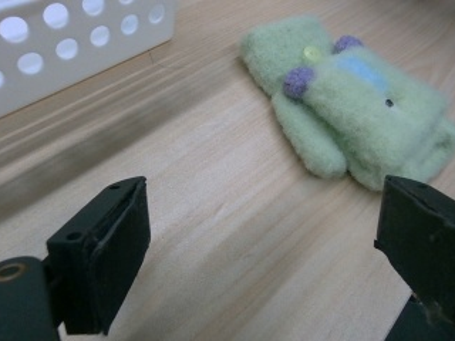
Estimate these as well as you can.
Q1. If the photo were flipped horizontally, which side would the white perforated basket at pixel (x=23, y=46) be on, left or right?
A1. right

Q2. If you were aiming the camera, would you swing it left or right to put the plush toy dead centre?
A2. right

